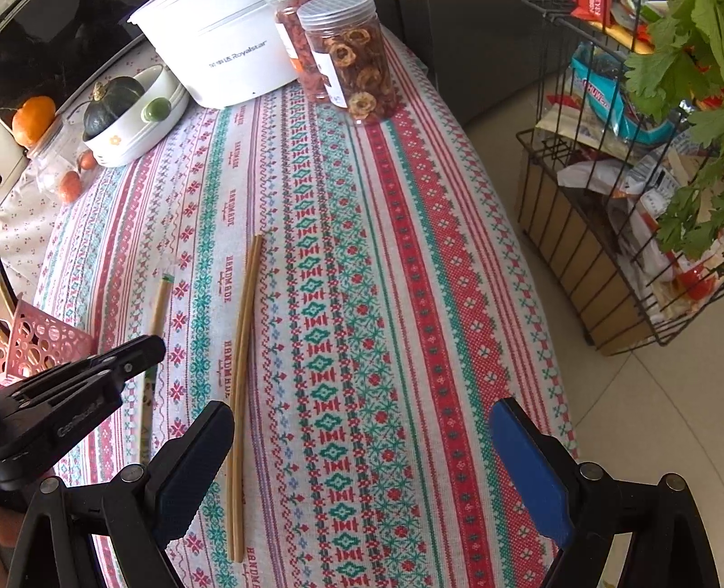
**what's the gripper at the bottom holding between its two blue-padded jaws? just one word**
nothing

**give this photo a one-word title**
tabletop

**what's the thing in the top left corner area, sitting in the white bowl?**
it's a dark green squash or small pumpkin.

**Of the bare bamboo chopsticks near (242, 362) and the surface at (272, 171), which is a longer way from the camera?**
The surface at (272, 171)

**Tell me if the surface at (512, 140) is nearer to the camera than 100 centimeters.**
Yes

